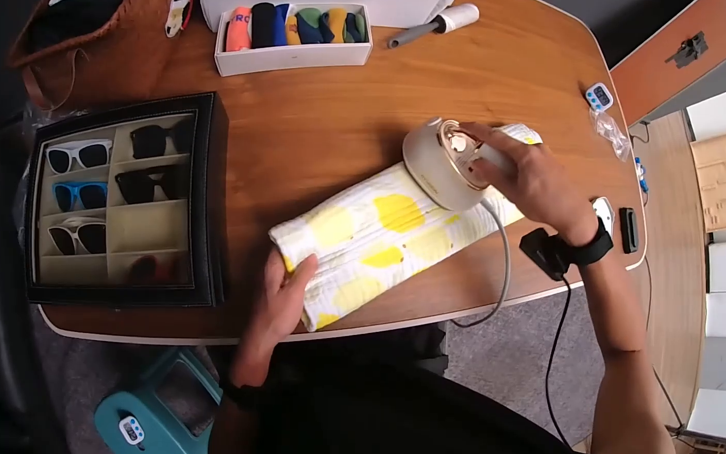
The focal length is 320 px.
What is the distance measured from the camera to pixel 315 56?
16.42 inches

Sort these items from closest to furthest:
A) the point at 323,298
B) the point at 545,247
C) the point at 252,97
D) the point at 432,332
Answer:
the point at 545,247 < the point at 323,298 < the point at 252,97 < the point at 432,332

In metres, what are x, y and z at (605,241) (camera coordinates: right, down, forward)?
(0.248, 0.017, 0.257)

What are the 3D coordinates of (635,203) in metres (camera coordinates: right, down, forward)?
(0.675, -0.058, 0.577)

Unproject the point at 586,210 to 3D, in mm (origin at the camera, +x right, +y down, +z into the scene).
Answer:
(225, -16, 265)

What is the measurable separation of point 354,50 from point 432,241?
1.000 ft

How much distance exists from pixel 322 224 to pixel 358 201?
54 millimetres

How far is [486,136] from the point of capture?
31.2 centimetres

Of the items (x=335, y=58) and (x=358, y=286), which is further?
(x=335, y=58)

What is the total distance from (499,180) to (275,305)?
0.898 ft

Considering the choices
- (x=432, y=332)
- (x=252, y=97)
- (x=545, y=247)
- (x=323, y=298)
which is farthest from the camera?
(x=432, y=332)

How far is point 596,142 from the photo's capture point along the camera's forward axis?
56.7 centimetres

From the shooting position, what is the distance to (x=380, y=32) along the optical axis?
18.96 inches

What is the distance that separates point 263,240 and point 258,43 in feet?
0.892

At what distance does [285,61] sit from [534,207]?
1.262 ft

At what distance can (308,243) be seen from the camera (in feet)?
1.184

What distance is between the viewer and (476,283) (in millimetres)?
456

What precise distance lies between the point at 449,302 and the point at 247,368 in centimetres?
29.4

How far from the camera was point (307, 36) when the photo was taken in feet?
1.326

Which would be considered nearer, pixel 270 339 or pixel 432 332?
pixel 270 339

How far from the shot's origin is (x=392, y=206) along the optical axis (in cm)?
40.2

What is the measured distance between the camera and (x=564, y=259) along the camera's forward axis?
29.1 cm

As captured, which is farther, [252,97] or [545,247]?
[252,97]
